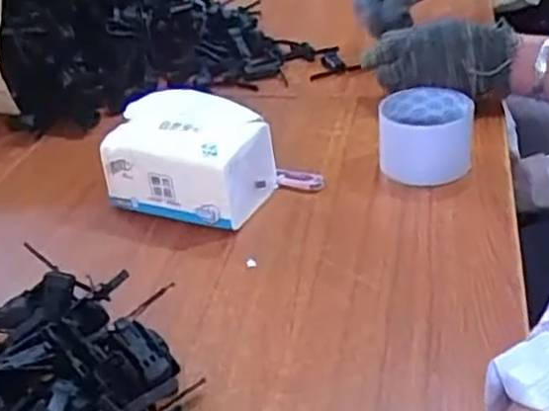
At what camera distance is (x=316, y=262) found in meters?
0.564

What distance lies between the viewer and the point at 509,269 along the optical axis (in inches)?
20.99

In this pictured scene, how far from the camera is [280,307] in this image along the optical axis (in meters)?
0.524

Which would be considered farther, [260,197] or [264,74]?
[264,74]

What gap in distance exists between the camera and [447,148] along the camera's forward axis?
63.4cm

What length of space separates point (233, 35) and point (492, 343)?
0.599 metres

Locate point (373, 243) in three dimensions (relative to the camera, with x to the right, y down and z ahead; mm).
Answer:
(81, 31, 583)

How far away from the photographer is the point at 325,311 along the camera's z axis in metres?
0.517

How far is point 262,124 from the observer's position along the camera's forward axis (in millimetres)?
626

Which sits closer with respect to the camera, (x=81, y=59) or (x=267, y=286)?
(x=267, y=286)

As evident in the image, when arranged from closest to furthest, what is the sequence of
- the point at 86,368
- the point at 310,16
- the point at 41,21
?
the point at 86,368 → the point at 41,21 → the point at 310,16

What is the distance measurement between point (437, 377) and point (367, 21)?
501mm

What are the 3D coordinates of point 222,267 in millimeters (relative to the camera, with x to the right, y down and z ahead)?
(-42, 50, 570)

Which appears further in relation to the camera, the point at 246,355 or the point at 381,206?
the point at 381,206

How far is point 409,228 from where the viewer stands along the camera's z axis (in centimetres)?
59.5

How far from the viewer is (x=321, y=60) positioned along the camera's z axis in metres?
0.899

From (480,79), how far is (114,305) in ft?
1.425

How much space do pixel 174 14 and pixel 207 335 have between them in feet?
2.048

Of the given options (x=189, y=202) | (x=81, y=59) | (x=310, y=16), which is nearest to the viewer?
(x=189, y=202)

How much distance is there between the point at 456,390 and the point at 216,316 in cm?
17.8

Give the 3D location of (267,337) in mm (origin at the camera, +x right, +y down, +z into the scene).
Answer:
(-5, 93, 500)

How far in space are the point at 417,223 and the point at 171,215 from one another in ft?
0.702

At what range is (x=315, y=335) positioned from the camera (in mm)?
497
